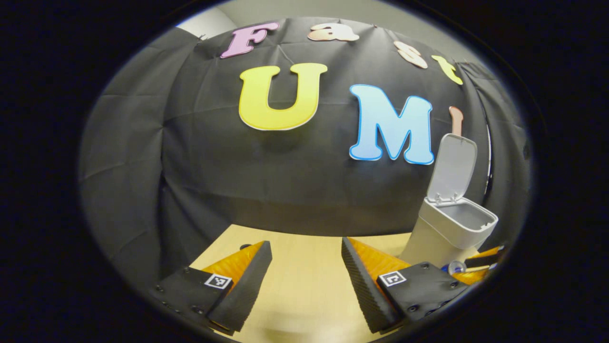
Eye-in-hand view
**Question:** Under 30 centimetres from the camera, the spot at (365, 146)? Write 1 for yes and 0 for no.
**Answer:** 0

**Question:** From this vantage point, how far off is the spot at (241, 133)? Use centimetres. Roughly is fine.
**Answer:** 52 centimetres

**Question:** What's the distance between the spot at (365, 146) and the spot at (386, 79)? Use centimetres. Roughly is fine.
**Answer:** 35 centimetres

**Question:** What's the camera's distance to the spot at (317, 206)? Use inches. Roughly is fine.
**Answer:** 22 inches

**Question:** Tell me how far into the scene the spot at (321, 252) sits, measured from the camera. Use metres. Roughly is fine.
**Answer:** 0.49 metres

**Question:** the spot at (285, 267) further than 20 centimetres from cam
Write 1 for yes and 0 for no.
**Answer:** 1

